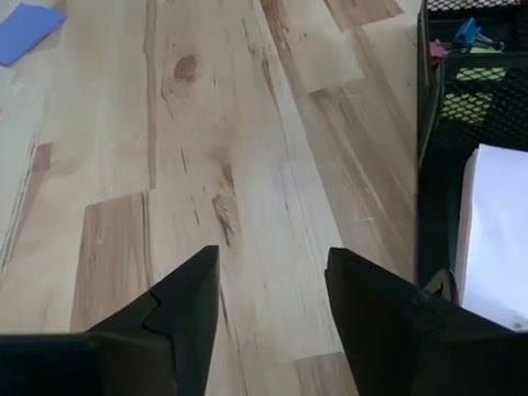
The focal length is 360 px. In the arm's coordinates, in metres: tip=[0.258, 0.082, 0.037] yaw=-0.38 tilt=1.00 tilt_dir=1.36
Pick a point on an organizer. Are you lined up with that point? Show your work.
Organizer: pixel (504, 99)
Where the gripper would land if lowered vertically: (298, 312)
Offset right in the picture ≈ 0.088 m
Offset up in the picture ≈ 0.062 m
Picture right, in the arm's axes = (cos(yaw), sin(yaw)) = (cos(-0.38), sin(-0.38)) = (0.929, -0.371)
Picture up, in the arm's axes = (-sin(yaw), cos(yaw)) = (0.371, 0.929)
Move = offset right × picture right + offset up × picture up = 0.088 × (0.929, -0.371) + 0.062 × (0.371, 0.929) = (0.105, 0.025) m
New position = tip + move = (0.258, 0.082) + (0.105, 0.025) = (0.363, 0.107) m
Length of the move = √(0.105² + 0.025²) = 0.108 m
Lined up (within 0.02 m)? 0.108 ≥ 0.02, so no
